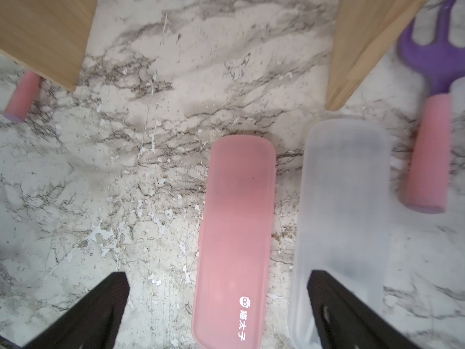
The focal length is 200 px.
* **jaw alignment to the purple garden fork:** 0.215 m right, 0.088 m up.
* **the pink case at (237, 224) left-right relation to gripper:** Right.
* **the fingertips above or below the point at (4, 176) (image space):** Below.
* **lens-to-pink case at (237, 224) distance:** 0.218 m.
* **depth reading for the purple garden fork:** 0.190 m.
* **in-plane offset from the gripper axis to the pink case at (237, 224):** 0.022 m right, 0.057 m down.
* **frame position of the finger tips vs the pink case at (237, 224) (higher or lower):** Lower.
